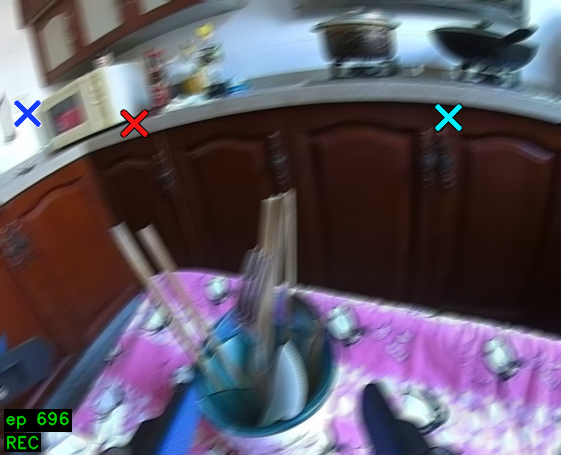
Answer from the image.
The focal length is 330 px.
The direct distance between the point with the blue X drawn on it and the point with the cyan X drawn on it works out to 71.0in.
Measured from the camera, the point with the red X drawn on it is 39.4in away.
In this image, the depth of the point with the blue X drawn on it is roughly 50.4in.
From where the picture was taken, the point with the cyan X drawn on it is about 27.9in away.
